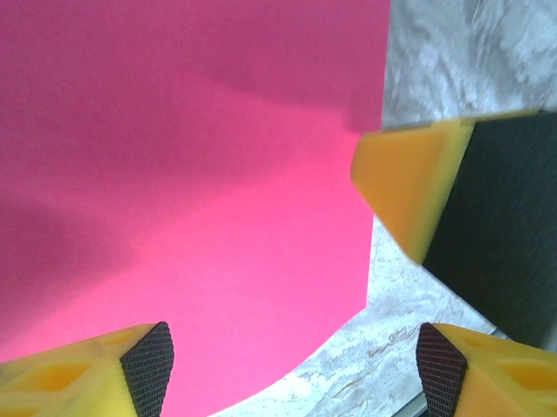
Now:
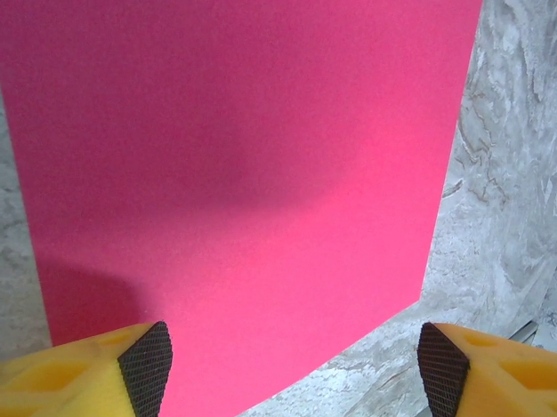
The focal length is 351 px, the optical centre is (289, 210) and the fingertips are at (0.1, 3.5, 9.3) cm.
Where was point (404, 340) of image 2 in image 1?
[355, 348]
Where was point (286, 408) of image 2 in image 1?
out of view
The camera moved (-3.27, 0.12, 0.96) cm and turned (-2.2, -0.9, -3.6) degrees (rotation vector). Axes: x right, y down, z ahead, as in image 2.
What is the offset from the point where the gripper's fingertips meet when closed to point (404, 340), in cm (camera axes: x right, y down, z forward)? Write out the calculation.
Same point in image 1: (355, 348)
Lens distortion: small
Corrected for the turn = (355, 348) rotated by (2.2, 0.9, 3.6) degrees = (351, 337)
Disparity in x = 351 - 404 = -53 px
Pixels from centre = 351 - 289 = 62 px
Depth = (focal length * move right - pixels from centre * move ahead) / disparity = (351 * (-3.27) - 62 * 0.96) / (-53) = (-1147.77 - 59.52) / (-53) = -1207.29 / (-53) = 22.8 cm
Right of the camera: about 7.6 cm
Down from the camera: about 8.6 cm
Offset = (right, down, depth) - fingertips = (7.6, 8.6, 22.8) - (0.1, 3.5, 9.3) = (7.5, 5.1, 13.5) cm
If I closed now, would that point be between the fingertips? no
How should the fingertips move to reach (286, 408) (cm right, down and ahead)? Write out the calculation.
Same point in image 1: out of view, so can't triangulate
Estimated depth: about 16.0 cm
Right of the camera: about -0.1 cm
Down from the camera: about 9.2 cm
Offset = (right, down, depth) - fingertips = (-0.1, 9.2, 16.0) - (0.1, 3.5, 9.3) = (-0.2, 5.7, 6.7) cm
If I closed now, would that point be between the fingertips? no
